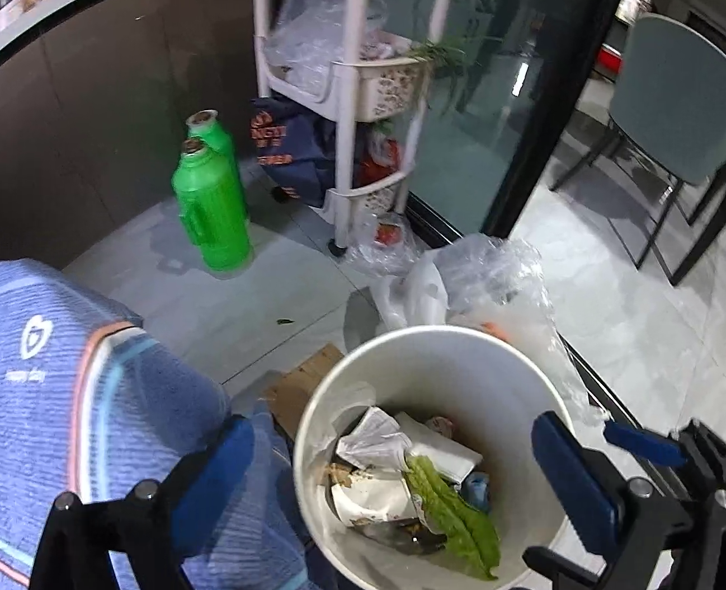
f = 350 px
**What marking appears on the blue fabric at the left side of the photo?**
The blue fabric bears a white heart-shaped emblem with small white lettering beneath it.

**Estimate the camera's range to the pale floor tiles near column 645, row 337.**
814 mm

**Calculate the distance from point column 611, row 247 to the pale floor tiles near column 645, row 337.**
374 mm

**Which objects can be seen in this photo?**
The photo shows a white bin containing refuse, green flasks, a tiered rack, a dark bag, clear plastic bags, a chair, blue striped fabric and the gripper.

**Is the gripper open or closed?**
The gripper is open, with its two fingers held well apart.

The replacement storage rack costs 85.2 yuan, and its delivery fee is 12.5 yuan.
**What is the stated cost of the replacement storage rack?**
The replacement storage rack costs 85.2 yuan.

**distance point column 392, row 557 and point column 543, row 225**
1091 mm

